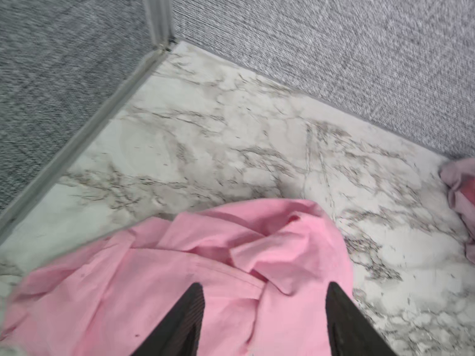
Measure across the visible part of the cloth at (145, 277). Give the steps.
Physical size: about 37.7 cm
Opposite edges: (26, 277), (352, 277)
Size in the image = 352 - 26 = 326 px
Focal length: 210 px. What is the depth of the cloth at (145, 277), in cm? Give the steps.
Distance = focal length * physical size / size in the image = 210 * 37.7 / 326 = 24.3 cm
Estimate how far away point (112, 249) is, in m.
0.242
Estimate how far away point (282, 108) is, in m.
0.451
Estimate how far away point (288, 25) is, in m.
0.429
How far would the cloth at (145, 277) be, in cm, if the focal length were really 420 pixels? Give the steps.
Distance = focal length * physical size / size in the image = 420 * 37.7 / 326 = 48.6 cm
